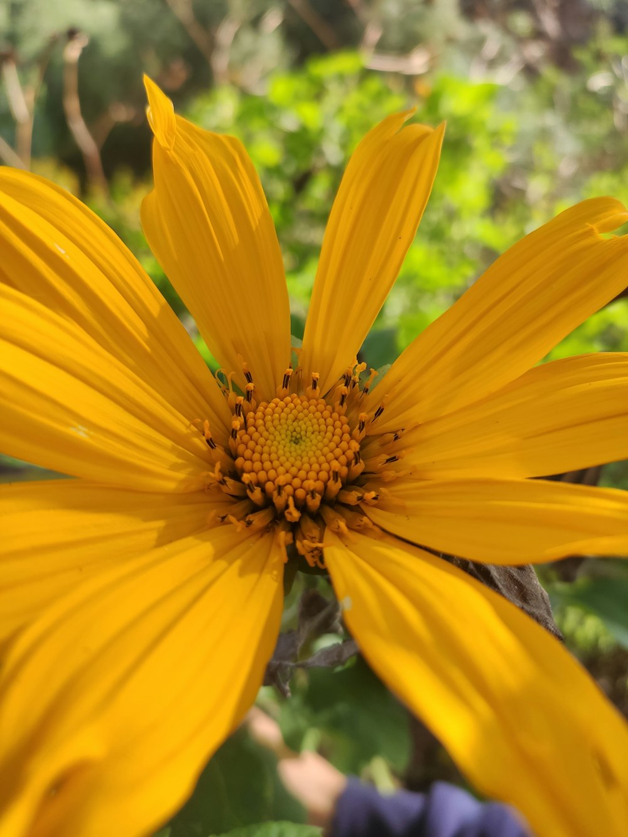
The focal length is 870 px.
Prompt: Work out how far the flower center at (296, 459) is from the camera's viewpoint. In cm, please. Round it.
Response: 11 centimeters

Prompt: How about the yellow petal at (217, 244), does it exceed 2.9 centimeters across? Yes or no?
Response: No

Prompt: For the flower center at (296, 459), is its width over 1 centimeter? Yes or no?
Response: Yes

